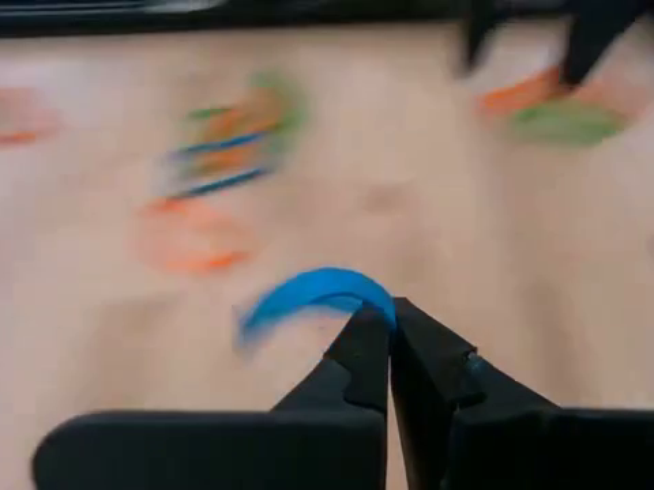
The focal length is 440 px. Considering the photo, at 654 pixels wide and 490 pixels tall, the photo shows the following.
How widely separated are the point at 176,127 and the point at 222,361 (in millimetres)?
193

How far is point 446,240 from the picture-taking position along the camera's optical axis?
256mm

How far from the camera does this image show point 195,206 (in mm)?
284

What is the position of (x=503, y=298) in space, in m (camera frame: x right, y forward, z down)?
(0.094, 0.231, 0.029)

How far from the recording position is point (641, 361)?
0.675 ft

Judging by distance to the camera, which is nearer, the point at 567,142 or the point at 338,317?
the point at 338,317

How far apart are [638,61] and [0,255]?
48.3 cm

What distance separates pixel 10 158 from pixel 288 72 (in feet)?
0.704

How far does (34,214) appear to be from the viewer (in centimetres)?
28.9

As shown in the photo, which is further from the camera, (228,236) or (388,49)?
(388,49)

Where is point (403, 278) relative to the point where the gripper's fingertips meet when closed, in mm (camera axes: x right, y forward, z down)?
(28, 134, -2)

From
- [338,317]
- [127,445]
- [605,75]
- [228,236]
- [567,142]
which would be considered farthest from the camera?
[605,75]

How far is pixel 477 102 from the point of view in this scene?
1.078 feet

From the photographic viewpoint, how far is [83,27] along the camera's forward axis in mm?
416

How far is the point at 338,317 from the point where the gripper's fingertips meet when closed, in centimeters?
12.4

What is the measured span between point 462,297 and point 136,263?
0.185m

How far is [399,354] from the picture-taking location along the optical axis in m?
0.083

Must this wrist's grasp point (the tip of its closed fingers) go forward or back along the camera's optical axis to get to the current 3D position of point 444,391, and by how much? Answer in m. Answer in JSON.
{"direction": "back", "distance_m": 0.047}

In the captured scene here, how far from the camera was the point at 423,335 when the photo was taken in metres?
0.082

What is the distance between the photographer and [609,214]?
26.0 cm

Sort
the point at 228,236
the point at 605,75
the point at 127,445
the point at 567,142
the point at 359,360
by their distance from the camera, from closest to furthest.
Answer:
the point at 127,445 → the point at 359,360 → the point at 228,236 → the point at 567,142 → the point at 605,75

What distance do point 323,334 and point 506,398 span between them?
0.558 feet

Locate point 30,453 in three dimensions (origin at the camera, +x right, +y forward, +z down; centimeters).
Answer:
(-13.3, 20.1, 9.4)

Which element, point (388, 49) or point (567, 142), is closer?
point (567, 142)

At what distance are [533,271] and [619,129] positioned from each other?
0.147m

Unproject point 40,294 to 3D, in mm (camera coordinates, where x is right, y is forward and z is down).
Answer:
(-160, 251, 28)

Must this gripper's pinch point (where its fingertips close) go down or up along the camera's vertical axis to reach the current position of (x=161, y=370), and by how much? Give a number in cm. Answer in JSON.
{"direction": "down", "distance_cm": 4.2}
